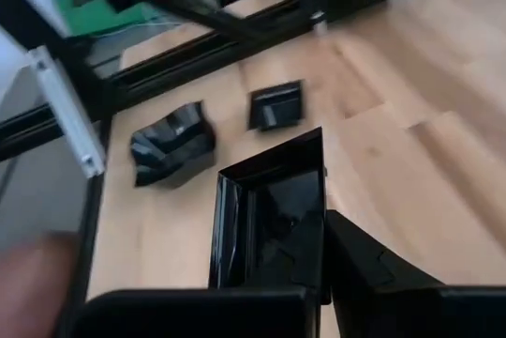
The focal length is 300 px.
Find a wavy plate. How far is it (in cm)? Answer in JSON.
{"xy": [174, 145], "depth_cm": 30.5}
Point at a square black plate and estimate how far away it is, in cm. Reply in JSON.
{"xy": [271, 211], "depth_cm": 13.4}
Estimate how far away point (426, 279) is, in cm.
6.0
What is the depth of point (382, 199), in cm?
24.3
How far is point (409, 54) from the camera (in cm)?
33.6
